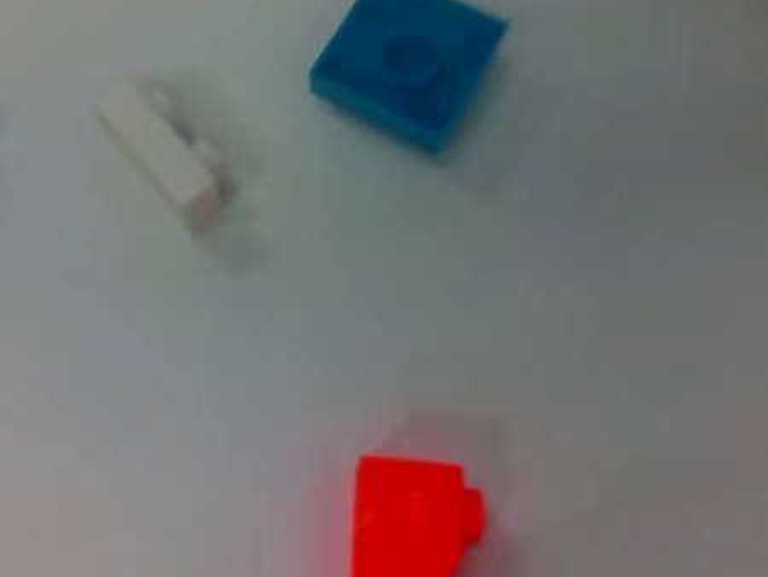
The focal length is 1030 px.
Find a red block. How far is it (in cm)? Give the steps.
Location: (415, 514)
Edge pixels: (353, 532), (479, 537)
Apparent size = sqrt((479 - 353)^2 + (537 - 532)^2) = 126 px
Actual size ≈ 2.2 cm
Distance = focal length * actual size / apparent size = 1030 * 2.2 / 126 = 18.0 cm
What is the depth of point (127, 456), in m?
0.198
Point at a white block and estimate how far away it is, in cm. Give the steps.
Location: (147, 123)
Edge pixels: (116, 89), (219, 208)
Apparent size = sqrt((219 - 116)^2 + (208 - 89)^2) = 157 px
Actual size ≈ 3.4 cm
Distance = focal length * actual size / apparent size = 1030 * 3.4 / 157 = 22.3 cm
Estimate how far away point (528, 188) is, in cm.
21.7
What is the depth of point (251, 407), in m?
0.201
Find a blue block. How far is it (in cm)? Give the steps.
Location: (405, 64)
Edge pixels: (341, 25), (474, 91)
Apparent size = sqrt((474 - 341)^2 + (91 - 25)^2) = 148 px
Actual size ≈ 3.1 cm
Distance = focal length * actual size / apparent size = 1030 * 3.1 / 148 = 21.6 cm
